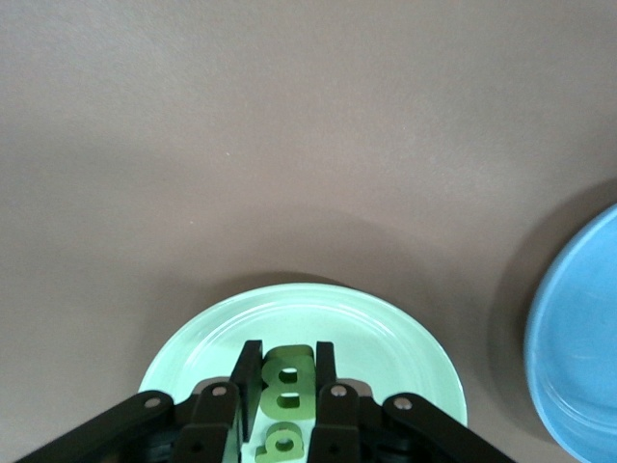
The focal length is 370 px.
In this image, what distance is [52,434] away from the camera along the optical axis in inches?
9.53

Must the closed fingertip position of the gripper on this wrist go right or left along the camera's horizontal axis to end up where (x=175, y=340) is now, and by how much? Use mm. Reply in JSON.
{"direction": "left", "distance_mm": 63}

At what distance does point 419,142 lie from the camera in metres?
0.214

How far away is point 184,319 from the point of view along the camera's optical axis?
230 mm

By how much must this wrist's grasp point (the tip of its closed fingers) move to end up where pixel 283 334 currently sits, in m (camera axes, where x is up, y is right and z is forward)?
(0.002, -0.007, 0.063)

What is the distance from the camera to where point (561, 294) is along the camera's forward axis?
227 millimetres

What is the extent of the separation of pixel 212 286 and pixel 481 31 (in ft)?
0.691

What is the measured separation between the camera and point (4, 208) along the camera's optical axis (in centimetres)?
21.1

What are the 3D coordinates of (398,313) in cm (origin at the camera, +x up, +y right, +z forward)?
(-4.2, 4.8, 20.5)

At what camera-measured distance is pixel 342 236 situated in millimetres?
223

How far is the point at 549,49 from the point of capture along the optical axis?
0.676 ft

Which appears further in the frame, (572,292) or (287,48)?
(572,292)

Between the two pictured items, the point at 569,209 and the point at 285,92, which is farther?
the point at 569,209

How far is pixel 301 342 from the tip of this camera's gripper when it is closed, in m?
0.066

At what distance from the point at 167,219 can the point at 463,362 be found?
20.7 cm

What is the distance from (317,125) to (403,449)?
0.533 ft

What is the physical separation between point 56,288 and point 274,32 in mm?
195

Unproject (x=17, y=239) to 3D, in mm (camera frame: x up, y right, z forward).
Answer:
(-2, -171, 215)

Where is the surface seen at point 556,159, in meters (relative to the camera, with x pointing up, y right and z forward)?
(0.045, 0.145, 0.219)

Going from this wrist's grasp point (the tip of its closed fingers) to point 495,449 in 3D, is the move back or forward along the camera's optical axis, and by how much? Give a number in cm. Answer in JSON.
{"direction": "back", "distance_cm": 7.3}

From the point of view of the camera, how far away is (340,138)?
0.694 feet

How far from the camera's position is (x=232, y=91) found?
204 millimetres

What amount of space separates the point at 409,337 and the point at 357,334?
0.103ft

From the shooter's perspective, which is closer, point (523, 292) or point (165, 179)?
point (165, 179)

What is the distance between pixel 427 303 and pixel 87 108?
22.8cm
